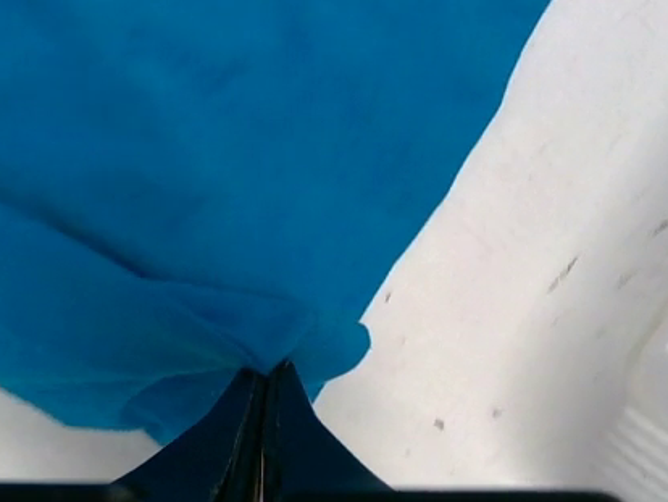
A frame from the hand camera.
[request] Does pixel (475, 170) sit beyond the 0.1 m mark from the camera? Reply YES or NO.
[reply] YES
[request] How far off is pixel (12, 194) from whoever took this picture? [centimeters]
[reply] Roughly 18 cm.
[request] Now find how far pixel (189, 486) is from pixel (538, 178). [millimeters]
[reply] Close to 179 mm.
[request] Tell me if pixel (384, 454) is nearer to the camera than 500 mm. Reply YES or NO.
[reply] YES
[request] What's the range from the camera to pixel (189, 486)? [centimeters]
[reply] I'd estimate 7 cm.
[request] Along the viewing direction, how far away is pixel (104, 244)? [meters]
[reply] 0.18 m from the camera.
